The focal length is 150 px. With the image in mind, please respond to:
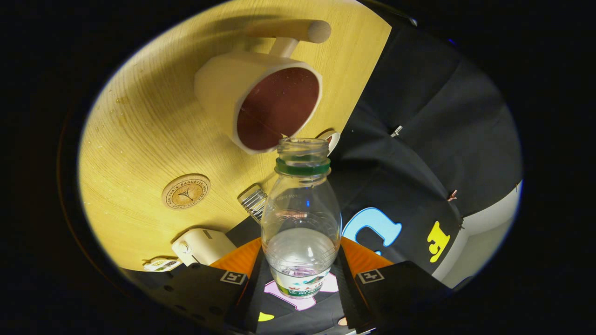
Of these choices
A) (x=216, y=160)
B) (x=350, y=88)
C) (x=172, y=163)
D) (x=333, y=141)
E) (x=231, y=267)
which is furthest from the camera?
(x=333, y=141)

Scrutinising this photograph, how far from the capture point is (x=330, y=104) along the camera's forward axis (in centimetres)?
40.9

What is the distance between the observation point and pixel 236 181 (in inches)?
13.68

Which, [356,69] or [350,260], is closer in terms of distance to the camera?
[350,260]

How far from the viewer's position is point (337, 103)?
0.438 m

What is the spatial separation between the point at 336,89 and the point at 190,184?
17.38 inches

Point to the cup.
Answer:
(260,100)

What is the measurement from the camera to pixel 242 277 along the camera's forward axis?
0.215 ft

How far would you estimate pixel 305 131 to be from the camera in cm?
43.3

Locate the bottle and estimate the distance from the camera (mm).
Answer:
(301, 218), 93 mm

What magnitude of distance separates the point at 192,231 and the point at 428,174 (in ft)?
4.161

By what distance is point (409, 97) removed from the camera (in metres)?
0.659

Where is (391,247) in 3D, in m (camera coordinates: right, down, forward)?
(0.466, 0.435, 0.599)

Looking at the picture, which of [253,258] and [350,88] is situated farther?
[350,88]

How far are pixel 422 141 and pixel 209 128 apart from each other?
1.101 meters

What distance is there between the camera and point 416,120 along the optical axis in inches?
27.94

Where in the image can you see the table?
[139,139]

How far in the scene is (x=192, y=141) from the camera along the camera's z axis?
176mm

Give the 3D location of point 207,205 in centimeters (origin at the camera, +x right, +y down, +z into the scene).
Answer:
(-22.7, 8.8, 31.3)

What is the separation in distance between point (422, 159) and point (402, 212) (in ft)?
1.517
